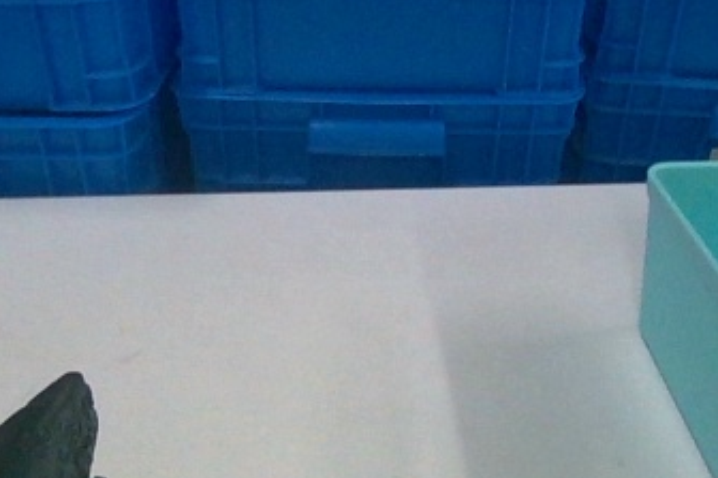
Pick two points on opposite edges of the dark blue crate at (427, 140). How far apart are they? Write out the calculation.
True size ≈ 29.3 cm
Endpoints: (190, 139), (564, 141)
Size in the image = sqrt((564 - 190)^2 + (141 - 139)^2) = 374 px
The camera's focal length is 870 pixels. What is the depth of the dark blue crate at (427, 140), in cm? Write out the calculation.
Depth = focal length * true size / size in the image = 870 * 29.3 / 374 = 68.2 cm
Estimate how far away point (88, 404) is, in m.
0.102
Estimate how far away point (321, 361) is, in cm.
47.6
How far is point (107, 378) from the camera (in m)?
0.464
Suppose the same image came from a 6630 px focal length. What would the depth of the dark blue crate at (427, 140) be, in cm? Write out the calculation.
Depth = focal length * true size / size in the image = 6630 * 29.3 / 374 = 519.4 cm
